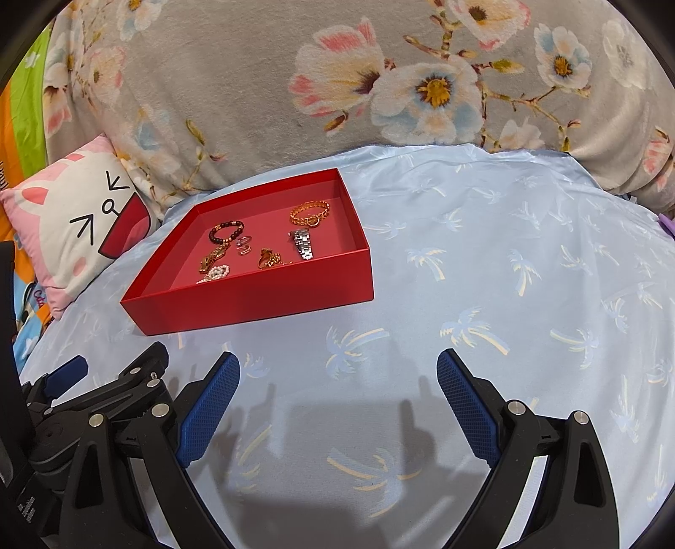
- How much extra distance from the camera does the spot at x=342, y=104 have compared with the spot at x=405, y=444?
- 27.6 cm.
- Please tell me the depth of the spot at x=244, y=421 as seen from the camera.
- 14.4 cm.
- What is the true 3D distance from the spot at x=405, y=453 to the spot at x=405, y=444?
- 0.5 cm.
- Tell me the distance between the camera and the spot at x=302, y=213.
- 36.7 cm.
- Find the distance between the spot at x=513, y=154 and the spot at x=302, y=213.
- 43.8 cm.
